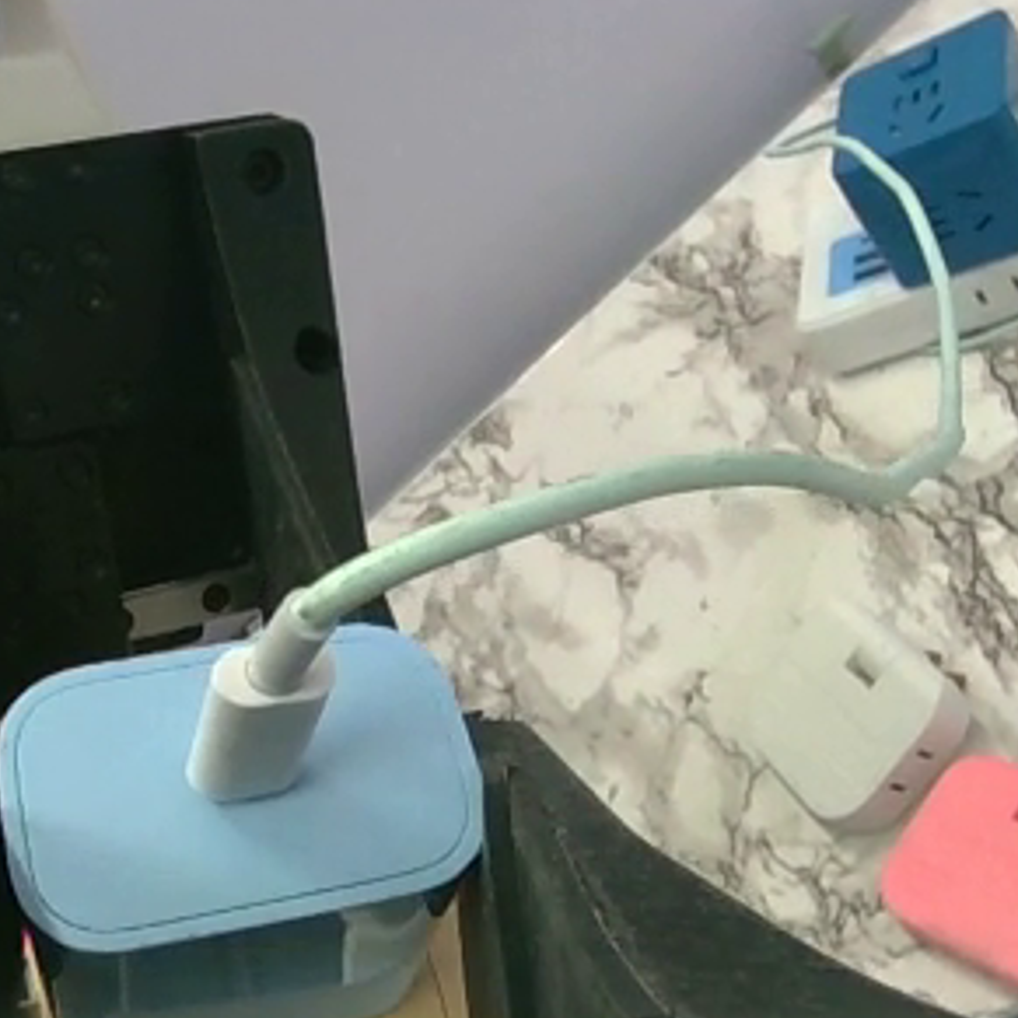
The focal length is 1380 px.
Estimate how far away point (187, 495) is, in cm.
26.1
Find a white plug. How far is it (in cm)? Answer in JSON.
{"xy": [862, 722], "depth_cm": 41.6}
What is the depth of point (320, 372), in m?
0.234
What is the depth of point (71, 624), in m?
0.253
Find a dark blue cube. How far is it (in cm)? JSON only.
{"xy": [956, 110], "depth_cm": 45.1}
